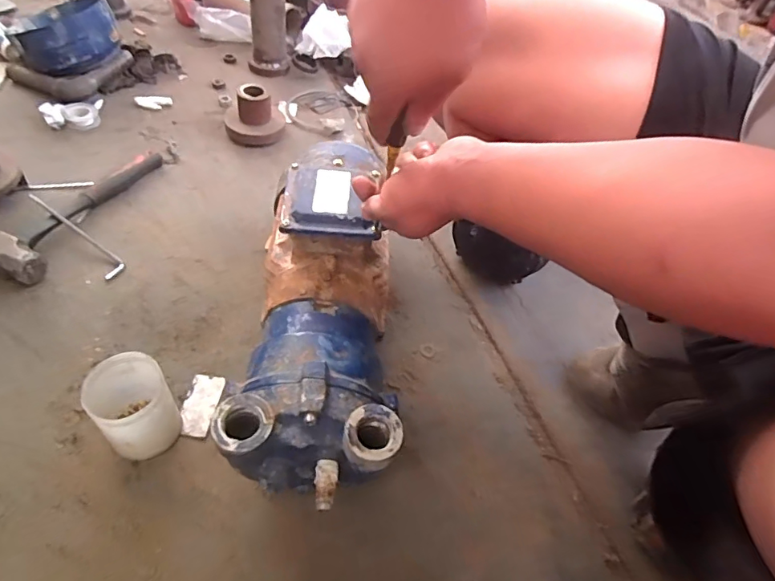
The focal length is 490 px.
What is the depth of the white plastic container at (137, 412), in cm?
51.6
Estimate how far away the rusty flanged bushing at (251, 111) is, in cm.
93.3
